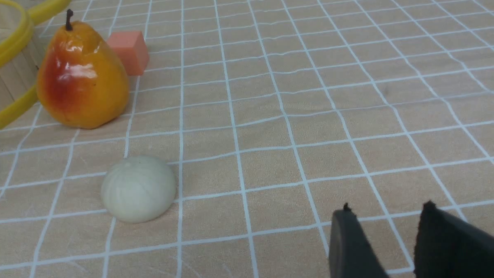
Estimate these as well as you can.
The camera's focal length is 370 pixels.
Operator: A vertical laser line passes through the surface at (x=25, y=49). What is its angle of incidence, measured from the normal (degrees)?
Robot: 87
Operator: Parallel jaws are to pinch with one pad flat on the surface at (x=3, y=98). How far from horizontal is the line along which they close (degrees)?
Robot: 2
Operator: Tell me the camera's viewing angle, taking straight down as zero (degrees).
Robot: 48
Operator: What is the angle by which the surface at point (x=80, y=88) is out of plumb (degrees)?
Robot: 20
